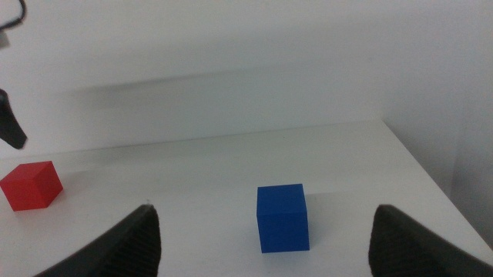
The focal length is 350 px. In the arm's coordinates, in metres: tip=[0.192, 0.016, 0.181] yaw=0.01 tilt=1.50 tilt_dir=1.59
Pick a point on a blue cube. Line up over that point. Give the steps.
Blue cube: at (283, 218)
Where the gripper would land: below the image
Gap right in the image ≈ 0.017 m
Gap up in the image ≈ 0.182 m
Image right, in the arm's axes = (cos(yaw), sin(yaw)) = (cos(0.01), sin(0.01)) = (1.000, 0.010)
Image up, in the arm's axes = (-sin(yaw), cos(yaw)) = (-0.010, 1.000)
Move = gap right * image right + gap up * image up = 0.017 * (1.000, 0.010) + 0.182 * (-0.010, 1.000) = (0.015, 0.182) m
Goal = tip + move = (0.192, 0.016) + (0.015, 0.182) = (0.207, 0.198) m
Length of the move = sqrt(0.015^2 + 0.182^2) = 0.183 m
Already lined up (within 0.02 m)? 0.183 >= 0.02, so no
